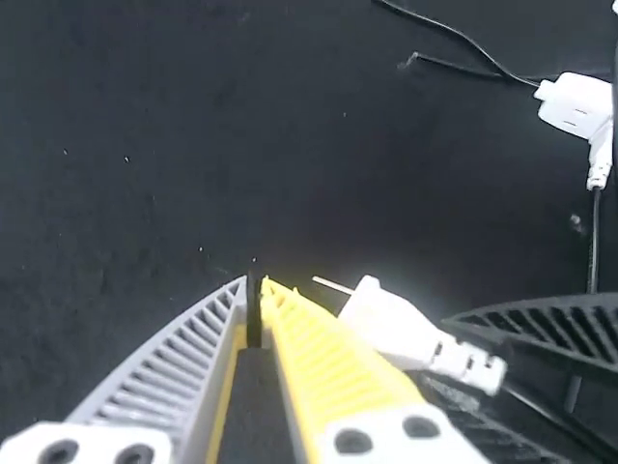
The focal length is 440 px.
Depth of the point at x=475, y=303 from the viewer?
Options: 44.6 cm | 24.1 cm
24.1 cm
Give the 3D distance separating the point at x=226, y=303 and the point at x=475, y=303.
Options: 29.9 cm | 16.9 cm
16.9 cm
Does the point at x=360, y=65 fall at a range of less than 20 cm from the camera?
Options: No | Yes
No
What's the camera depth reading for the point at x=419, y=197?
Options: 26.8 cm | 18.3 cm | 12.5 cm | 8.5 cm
26.8 cm
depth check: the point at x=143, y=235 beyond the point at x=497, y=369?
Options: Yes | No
Yes
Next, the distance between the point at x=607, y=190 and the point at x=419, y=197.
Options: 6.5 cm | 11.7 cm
11.7 cm
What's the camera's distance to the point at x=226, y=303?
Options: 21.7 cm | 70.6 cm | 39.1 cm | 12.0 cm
12.0 cm
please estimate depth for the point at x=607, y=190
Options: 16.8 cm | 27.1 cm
27.1 cm
